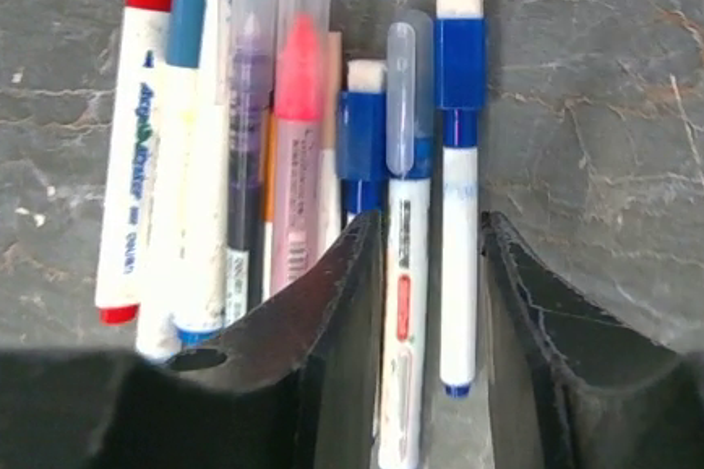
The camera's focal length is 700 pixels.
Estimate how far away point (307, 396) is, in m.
0.064
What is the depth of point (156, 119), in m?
0.193
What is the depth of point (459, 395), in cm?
19.6
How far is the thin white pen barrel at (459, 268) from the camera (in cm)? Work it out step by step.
True size ≈ 6.6 cm
Endpoints: (459, 150), (459, 387)
Apparent size = 387 - 150 = 237 px
Distance = focal length * true size / apparent size = 700 * 6.6 / 237 = 19.5 cm
